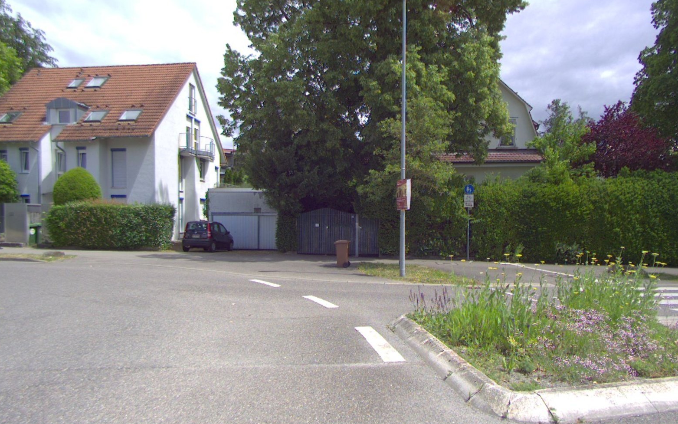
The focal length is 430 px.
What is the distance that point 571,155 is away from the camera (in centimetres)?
2118

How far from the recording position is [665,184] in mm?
17762

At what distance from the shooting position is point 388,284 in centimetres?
1055

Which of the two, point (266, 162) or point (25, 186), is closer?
point (266, 162)

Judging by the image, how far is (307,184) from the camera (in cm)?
1826

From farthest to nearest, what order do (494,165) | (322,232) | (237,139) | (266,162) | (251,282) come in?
(494,165)
(237,139)
(322,232)
(266,162)
(251,282)

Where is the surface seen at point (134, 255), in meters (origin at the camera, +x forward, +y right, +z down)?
(16.86, -8.13, 1.68)

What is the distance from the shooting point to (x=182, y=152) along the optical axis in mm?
29573

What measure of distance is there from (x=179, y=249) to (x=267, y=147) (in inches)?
242

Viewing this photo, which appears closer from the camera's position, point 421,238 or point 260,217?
point 421,238

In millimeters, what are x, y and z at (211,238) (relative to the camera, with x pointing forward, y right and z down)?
(20954, -6256, 1280)

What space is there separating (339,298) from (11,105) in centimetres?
3013

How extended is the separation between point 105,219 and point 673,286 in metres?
21.9

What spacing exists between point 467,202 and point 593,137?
8.30 m

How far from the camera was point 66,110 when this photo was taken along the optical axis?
26.5 metres

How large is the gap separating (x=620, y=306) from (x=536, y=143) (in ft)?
59.3

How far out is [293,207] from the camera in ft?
64.3

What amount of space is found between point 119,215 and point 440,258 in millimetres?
14993

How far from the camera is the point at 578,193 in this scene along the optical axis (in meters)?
18.1

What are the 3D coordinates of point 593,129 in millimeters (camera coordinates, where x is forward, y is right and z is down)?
(21222, 12517, -3877)

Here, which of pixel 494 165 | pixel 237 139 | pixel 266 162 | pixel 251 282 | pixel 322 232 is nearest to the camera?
pixel 251 282

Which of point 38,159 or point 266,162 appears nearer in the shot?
point 266,162

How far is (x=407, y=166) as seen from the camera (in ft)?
50.3
